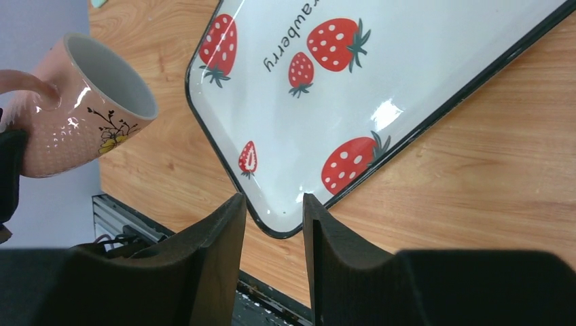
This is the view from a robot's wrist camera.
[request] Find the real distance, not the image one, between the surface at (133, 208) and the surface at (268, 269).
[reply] 386 mm
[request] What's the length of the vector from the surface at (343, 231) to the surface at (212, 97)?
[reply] 336 mm
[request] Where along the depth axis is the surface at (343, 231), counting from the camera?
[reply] 93 mm
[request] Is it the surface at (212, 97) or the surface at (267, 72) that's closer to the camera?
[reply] the surface at (267, 72)
